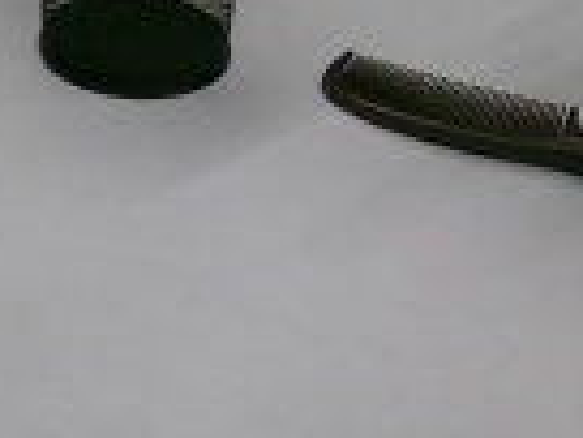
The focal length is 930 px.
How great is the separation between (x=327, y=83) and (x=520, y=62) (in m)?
0.105

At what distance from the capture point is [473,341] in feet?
0.969

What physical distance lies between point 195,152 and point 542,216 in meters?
0.133

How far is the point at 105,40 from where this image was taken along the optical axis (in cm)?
36.3

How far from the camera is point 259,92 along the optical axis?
0.395 metres

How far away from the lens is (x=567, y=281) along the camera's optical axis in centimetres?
32.5

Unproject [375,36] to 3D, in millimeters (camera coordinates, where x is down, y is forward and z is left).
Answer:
(-87, 449, -40)

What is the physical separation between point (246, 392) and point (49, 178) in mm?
117

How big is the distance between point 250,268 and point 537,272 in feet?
0.331

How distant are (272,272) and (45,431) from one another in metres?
0.094

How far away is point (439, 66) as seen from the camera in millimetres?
434

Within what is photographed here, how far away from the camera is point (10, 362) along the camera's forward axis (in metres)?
0.262

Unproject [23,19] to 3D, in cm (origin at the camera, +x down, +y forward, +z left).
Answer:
(-9.0, 41.9, 12.1)

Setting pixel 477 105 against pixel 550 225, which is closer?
pixel 550 225

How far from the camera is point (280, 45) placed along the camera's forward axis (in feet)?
1.416

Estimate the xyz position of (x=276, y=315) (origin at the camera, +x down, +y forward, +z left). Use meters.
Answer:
(0.030, 0.292, 0.005)

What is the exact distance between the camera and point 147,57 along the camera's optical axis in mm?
369

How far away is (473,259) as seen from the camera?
1.074 ft

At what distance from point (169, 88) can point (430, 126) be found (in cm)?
10.8
